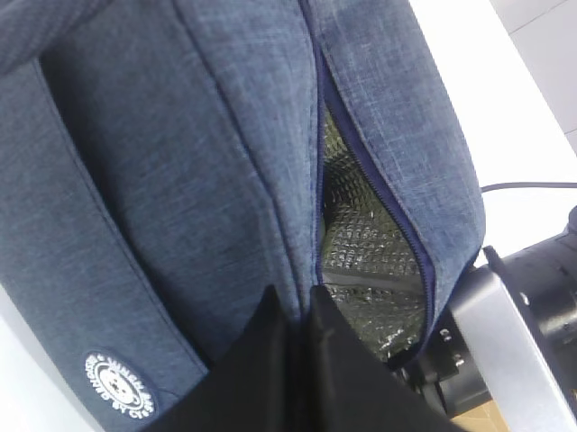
Pixel (231, 384) and pixel (105, 192): distance? I need it in metres.
0.071

Please report the distance between the lens and pixel (105, 192). I need it in metres.
0.122

For this image, determine the depth of pixel (231, 384). I need it in metres.
0.073

What's the distance from my viewpoint to pixel (281, 228)? I need it in metres.
0.098

Depth estimate for pixel (280, 374), please. I need it in metres.
0.078

